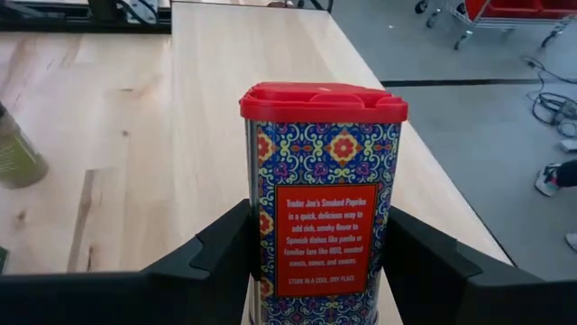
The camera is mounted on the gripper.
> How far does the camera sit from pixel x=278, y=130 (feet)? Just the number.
0.2
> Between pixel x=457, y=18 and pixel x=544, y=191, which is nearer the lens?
pixel x=544, y=191
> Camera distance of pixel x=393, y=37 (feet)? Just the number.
8.4
